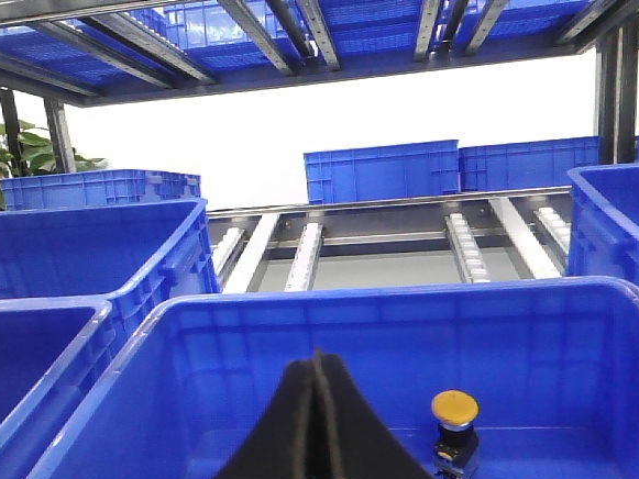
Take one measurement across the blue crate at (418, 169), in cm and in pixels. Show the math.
Physical size ≈ 43.2 cm
Edge pixels: (307, 179), (457, 166)
Apparent size = √((457 − 307)² + (179 − 166)²) = 151 px
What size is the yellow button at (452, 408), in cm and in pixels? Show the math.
Physical size ≈ 3.8 cm
Edge pixels: (432, 408), (478, 408)
Apparent size = 478 − 432 = 46 px
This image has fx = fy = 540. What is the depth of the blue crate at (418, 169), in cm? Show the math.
Depth = focal length × physical size ÷ apparent size = 540 × 43.2 ÷ 151 = 154.5 cm
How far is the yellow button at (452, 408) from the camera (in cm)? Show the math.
Depth = focal length × physical size ÷ apparent size = 540 × 3.8 ÷ 46 = 44.6 cm
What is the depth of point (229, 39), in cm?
166.0
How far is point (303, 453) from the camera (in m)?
0.078
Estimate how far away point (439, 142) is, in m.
1.545
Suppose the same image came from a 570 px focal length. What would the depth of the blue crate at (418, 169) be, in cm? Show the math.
Depth = focal length × physical size ÷ apparent size = 570 × 43.2 ÷ 151 = 163.1 cm
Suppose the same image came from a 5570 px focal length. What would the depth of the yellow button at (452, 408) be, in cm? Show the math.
Depth = focal length × physical size ÷ apparent size = 5570 × 3.8 ÷ 46 = 460.1 cm
